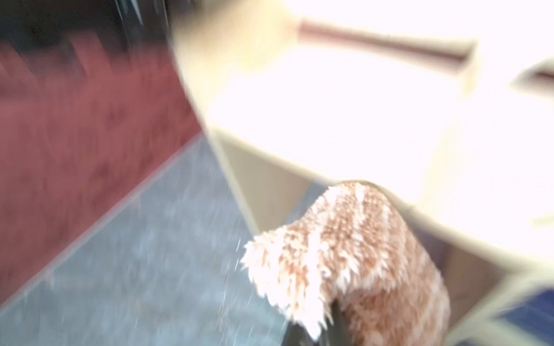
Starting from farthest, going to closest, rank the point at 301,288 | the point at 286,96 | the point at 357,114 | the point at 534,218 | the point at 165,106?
the point at 165,106, the point at 286,96, the point at 357,114, the point at 534,218, the point at 301,288

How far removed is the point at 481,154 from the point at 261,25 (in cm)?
21.0

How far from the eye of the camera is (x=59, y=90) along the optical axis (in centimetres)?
46.3

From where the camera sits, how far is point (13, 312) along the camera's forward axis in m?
0.465

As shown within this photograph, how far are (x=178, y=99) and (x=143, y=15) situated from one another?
19.37 inches

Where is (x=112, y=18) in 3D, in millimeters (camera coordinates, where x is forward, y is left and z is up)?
(165, 95, 85)

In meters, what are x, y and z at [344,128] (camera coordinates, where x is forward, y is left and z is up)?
(0.197, -0.052, 0.032)

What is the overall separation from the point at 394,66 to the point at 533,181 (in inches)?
5.55

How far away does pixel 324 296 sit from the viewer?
7.2 centimetres

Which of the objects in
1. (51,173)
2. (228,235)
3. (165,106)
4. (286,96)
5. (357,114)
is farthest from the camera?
(165,106)

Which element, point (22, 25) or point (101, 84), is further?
point (101, 84)

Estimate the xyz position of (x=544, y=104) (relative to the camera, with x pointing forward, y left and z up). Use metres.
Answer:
(0.162, -0.190, 0.045)

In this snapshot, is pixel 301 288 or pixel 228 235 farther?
pixel 228 235

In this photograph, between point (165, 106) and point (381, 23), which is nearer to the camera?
point (381, 23)

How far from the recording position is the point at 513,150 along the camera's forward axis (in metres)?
0.151

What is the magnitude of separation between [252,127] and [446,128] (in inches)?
5.78

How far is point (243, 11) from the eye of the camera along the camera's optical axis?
0.743 feet

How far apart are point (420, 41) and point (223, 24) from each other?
6.64 inches

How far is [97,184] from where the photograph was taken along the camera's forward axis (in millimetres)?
563

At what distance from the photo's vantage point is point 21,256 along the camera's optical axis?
51.5 centimetres

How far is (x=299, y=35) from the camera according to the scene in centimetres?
28.7

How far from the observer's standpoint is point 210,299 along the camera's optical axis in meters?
0.403

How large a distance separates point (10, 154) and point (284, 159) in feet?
1.522
